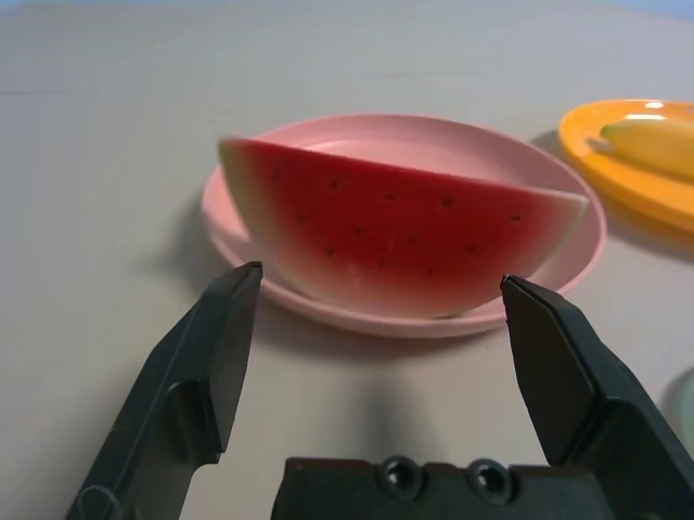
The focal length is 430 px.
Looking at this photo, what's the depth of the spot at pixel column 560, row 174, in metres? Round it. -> Approximately 0.24 metres.
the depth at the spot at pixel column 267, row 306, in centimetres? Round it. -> Approximately 21 centimetres.
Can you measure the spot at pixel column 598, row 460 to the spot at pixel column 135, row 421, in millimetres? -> Approximately 86 millimetres.
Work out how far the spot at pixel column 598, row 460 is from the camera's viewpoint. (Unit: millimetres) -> Approximately 82 millimetres.
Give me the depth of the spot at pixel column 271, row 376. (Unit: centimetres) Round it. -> Approximately 18 centimetres.
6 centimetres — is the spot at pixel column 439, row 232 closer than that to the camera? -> No.
